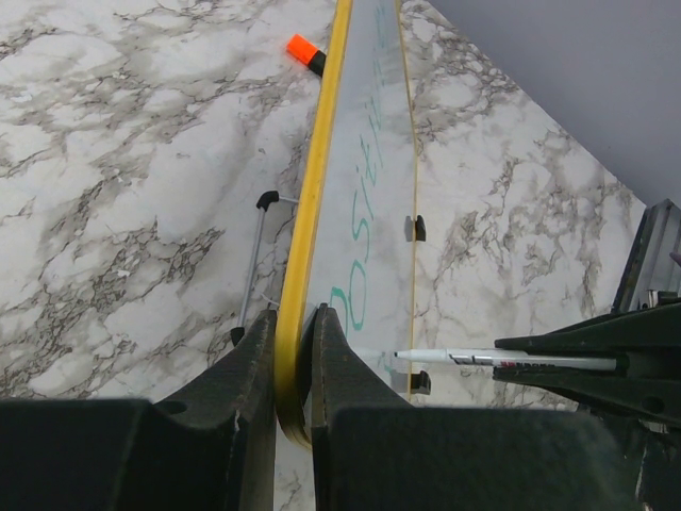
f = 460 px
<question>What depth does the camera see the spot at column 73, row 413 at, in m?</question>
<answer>0.033</answer>
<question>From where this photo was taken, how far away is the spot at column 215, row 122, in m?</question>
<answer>0.449</answer>
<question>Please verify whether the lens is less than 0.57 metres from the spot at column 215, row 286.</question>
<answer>yep</answer>
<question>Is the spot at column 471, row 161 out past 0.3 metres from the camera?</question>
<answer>yep</answer>
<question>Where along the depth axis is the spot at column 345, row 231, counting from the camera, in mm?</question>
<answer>184</answer>
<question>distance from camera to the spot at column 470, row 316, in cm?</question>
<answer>47.8</answer>
